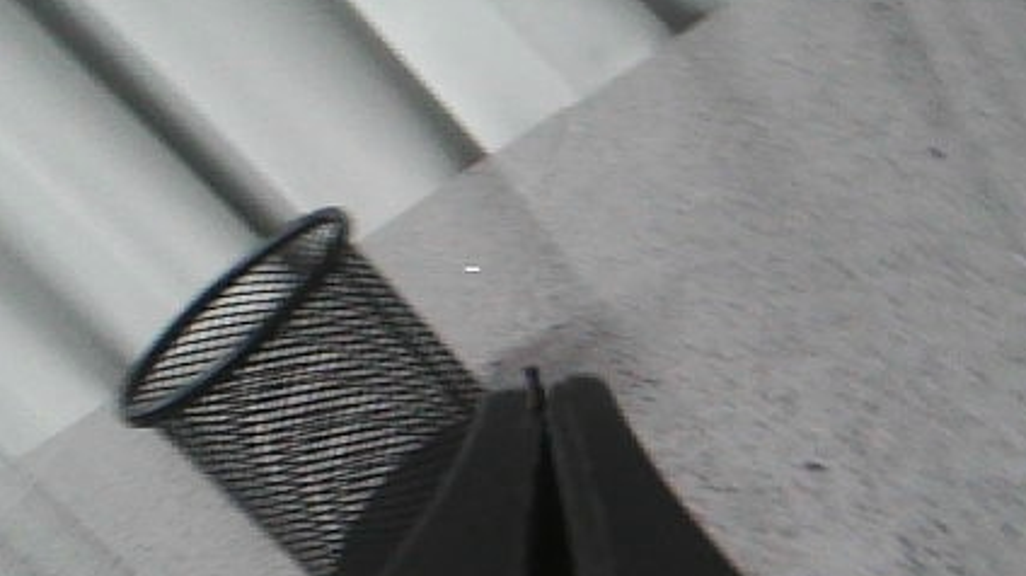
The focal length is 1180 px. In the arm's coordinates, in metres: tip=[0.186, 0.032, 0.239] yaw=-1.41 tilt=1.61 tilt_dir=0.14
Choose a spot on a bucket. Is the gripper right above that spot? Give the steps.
Bucket: at (286, 381)
Where the gripper would land: below the picture
Gap right in the picture: about -0.117 m
Gap up in the picture: about 0.194 m
Picture right, in the arm's axes = (cos(yaw), sin(yaw)) = (cos(-1.41), sin(-1.41)) = (0.160, -0.987)
Picture up, in the arm's axes = (-sin(yaw), cos(yaw)) = (0.987, 0.160)
Move = gap right * picture right + gap up * picture up = -0.117 * (0.160, -0.987) + 0.194 * (0.987, 0.160) = (0.173, 0.147) m
Goal = tip + move = (0.186, 0.032) + (0.173, 0.147) = (0.359, 0.179) m
Length of the move = sqrt(0.173^2 + 0.147^2) = 0.227 m
Lined up (within 0.02 m)? 0.227 >= 0.02, so no
